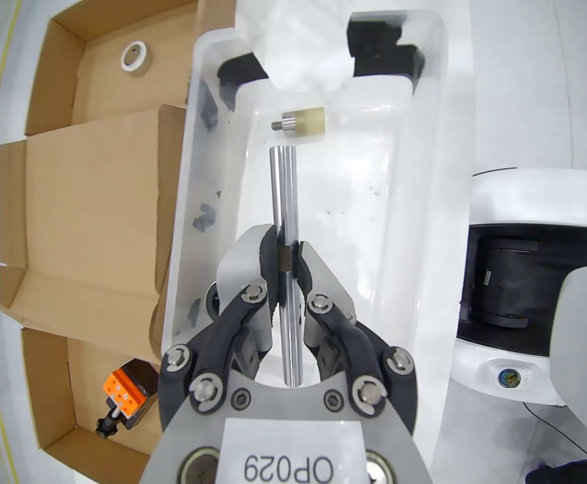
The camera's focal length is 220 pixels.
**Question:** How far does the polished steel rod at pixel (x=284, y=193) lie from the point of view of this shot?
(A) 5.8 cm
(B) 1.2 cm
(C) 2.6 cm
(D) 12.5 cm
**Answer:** D

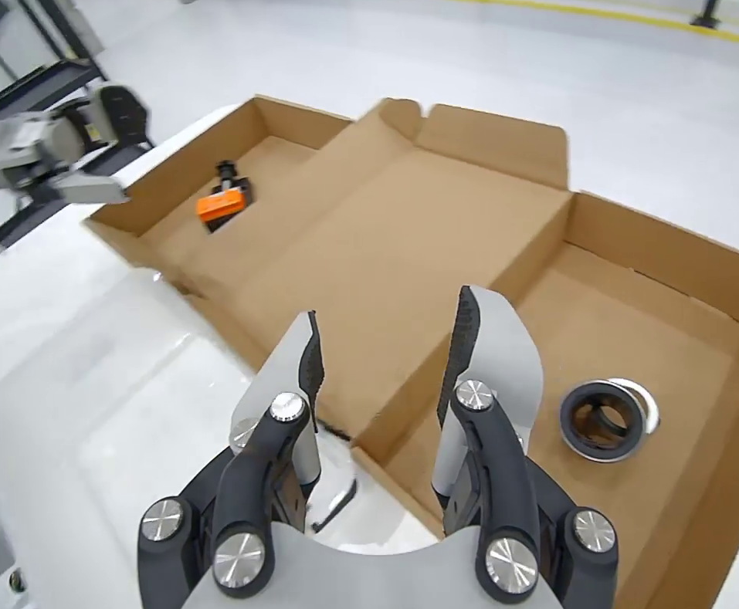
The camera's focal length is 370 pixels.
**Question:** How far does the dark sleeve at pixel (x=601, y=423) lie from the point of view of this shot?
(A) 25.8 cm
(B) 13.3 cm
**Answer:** A

